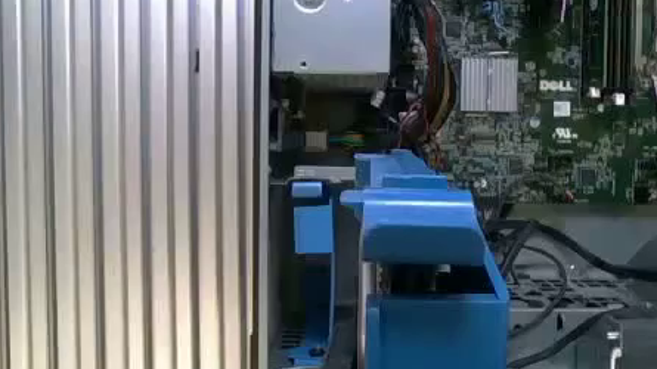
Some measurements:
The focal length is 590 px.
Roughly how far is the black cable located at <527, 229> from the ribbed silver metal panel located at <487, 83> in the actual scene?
I'd say 12.1 centimetres.
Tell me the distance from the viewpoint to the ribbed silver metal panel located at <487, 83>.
Maybe 45.2 centimetres.
